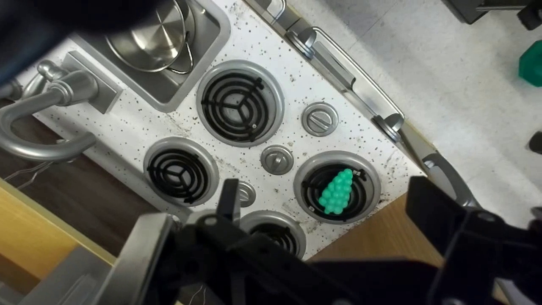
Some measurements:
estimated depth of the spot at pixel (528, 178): 1020 millimetres
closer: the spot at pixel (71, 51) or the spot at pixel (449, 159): The spot at pixel (71, 51)
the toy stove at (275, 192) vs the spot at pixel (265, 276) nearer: The spot at pixel (265, 276)
